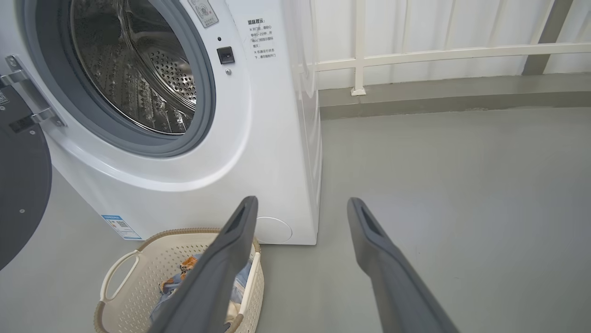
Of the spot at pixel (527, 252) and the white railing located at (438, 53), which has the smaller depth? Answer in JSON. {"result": "spot at pixel (527, 252)"}
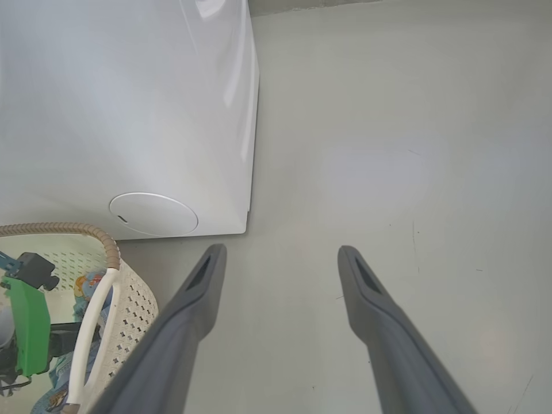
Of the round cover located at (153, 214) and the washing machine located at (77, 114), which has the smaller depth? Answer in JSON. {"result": "washing machine"}
